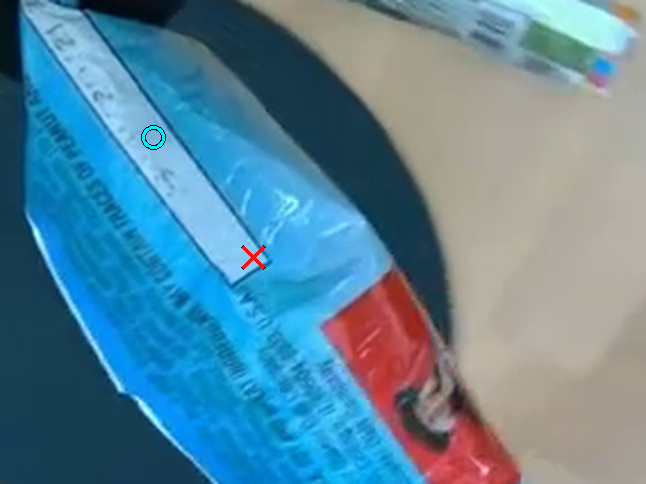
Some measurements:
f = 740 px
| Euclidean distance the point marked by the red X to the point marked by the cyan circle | 17 mm |
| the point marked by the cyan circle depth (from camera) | 77 mm |
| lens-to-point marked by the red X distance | 81 mm |
